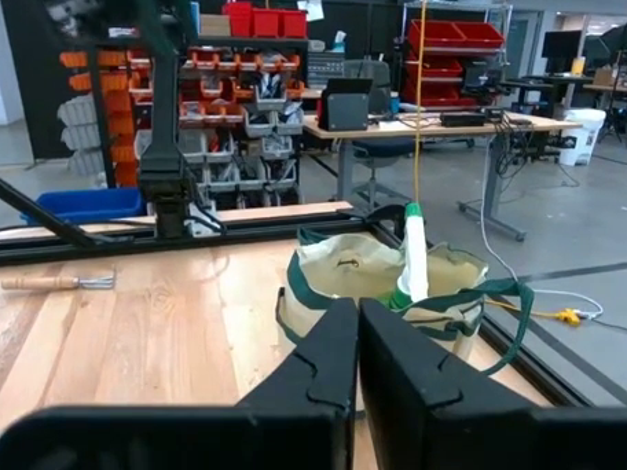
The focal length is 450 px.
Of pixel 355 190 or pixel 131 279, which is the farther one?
pixel 355 190

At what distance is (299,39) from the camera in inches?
88.88

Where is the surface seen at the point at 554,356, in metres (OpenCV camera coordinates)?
(1.015, 0.513, 1.857)

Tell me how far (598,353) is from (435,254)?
185.9 centimetres

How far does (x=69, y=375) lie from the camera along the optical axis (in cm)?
46.8

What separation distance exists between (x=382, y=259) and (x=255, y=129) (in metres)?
1.971

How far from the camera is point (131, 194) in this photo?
90.13 inches

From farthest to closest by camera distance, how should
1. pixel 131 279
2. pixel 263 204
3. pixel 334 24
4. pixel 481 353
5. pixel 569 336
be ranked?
pixel 334 24 → pixel 263 204 → pixel 569 336 → pixel 131 279 → pixel 481 353

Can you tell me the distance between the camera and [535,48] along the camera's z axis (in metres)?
5.208

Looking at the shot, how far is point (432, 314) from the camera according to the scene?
379 mm

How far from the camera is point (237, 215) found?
90.8 cm

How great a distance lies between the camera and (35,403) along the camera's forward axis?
0.432m

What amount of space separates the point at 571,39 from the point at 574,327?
4031mm

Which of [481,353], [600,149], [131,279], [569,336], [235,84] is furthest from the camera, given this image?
[600,149]

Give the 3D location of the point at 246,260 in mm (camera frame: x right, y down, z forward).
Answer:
(-112, 43, 742)

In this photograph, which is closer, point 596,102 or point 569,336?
point 569,336

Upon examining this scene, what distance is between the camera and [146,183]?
71.7 cm

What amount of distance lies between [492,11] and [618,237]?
331.6 centimetres

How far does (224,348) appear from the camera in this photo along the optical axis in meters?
0.521

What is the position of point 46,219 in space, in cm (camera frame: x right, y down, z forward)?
(-42.7, -2.5, 69.7)

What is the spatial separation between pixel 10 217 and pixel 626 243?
414.5 cm

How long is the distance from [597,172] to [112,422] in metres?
5.538

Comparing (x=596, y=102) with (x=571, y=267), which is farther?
(x=596, y=102)
